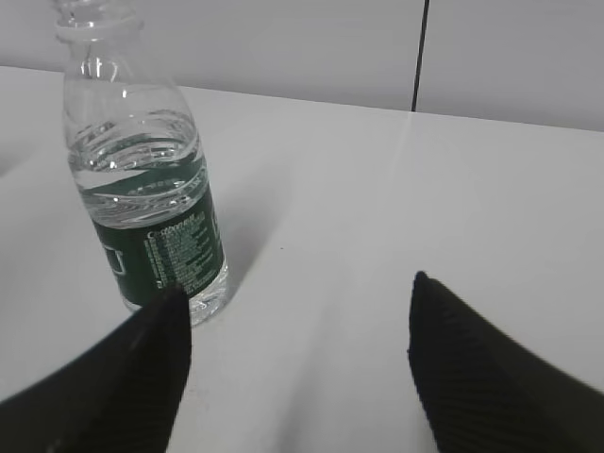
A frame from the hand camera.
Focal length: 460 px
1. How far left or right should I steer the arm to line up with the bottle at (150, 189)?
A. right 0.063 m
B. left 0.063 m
B
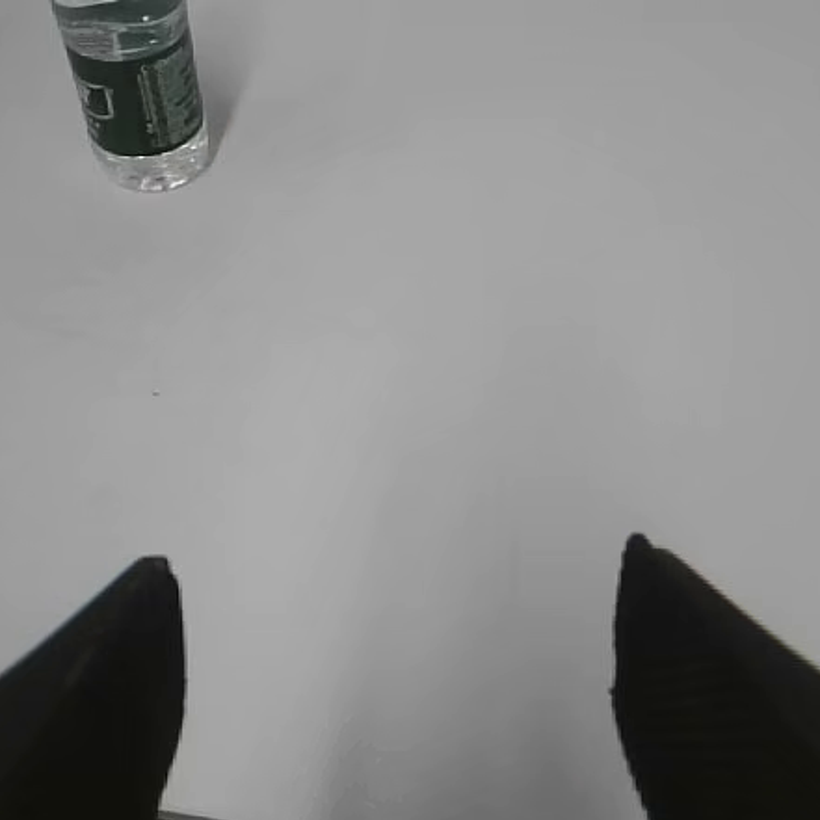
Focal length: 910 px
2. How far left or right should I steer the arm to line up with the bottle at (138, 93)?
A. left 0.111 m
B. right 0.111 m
A
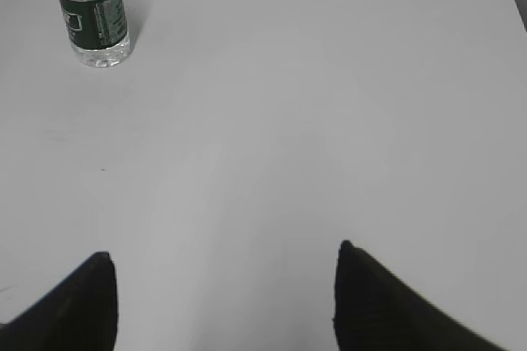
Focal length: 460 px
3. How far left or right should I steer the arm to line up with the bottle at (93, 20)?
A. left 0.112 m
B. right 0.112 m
A
